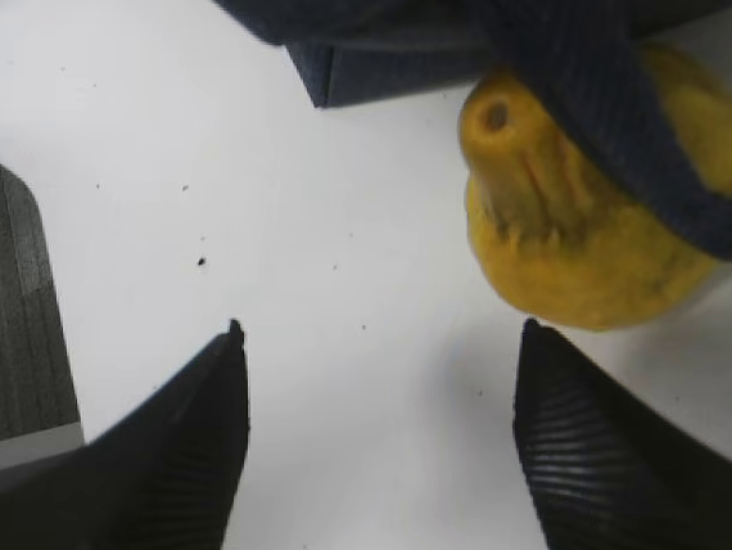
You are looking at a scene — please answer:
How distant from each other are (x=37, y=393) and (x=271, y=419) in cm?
126.7

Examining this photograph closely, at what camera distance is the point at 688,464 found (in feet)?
0.247

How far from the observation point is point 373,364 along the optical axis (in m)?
0.215

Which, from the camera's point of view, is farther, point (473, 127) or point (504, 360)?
point (504, 360)

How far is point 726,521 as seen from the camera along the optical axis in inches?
2.50

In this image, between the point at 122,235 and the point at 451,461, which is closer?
the point at 451,461

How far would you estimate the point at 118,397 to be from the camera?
0.804 feet

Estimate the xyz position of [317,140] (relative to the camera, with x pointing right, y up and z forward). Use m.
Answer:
(-0.019, 0.053, 0.247)

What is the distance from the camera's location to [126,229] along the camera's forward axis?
26.8cm

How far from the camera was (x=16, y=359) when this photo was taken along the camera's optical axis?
4.445ft

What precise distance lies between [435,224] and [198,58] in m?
0.142

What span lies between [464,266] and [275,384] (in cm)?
7.8

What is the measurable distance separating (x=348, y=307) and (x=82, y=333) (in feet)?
0.372

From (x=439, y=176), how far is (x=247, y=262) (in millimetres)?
80

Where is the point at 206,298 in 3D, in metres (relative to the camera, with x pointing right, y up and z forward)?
(-0.061, -0.009, 0.245)

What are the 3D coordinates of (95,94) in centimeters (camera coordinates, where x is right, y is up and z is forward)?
(-12.7, 8.5, 29.8)

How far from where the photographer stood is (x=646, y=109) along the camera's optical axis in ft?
0.352

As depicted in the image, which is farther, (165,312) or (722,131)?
(165,312)

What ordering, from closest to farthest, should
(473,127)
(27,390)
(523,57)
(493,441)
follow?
(523,57) → (473,127) → (493,441) → (27,390)

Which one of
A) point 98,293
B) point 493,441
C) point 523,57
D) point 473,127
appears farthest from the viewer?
point 98,293

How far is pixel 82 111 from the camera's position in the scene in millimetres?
298

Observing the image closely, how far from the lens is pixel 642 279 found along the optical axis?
0.150 metres

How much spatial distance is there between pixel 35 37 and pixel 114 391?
0.198 m
